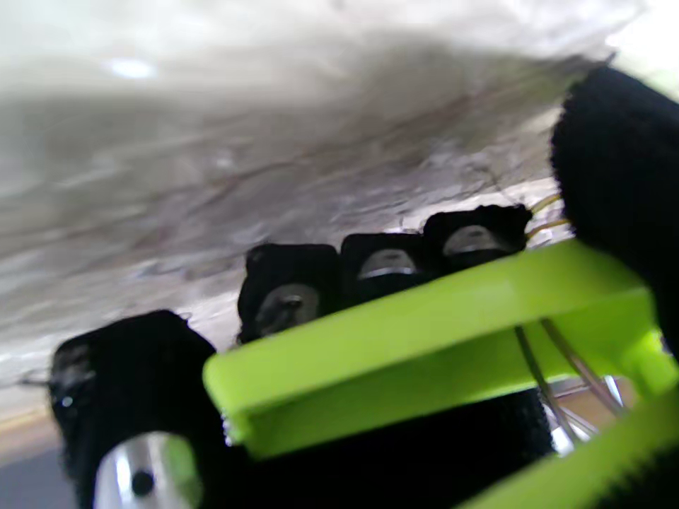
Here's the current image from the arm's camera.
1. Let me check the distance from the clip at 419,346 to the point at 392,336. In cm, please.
0.5 centimeters.
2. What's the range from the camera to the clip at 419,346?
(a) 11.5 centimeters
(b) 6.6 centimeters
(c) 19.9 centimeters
(b) 6.6 centimeters
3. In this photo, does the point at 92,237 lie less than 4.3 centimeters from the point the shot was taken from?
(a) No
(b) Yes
(a) No
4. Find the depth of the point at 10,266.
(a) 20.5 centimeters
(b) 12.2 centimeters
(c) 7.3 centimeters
(c) 7.3 centimeters
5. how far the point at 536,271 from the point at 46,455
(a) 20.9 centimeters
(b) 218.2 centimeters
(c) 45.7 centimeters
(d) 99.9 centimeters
(c) 45.7 centimeters
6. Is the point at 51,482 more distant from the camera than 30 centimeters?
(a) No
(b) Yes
(b) Yes
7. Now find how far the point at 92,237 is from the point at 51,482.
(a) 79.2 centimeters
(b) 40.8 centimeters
(b) 40.8 centimeters
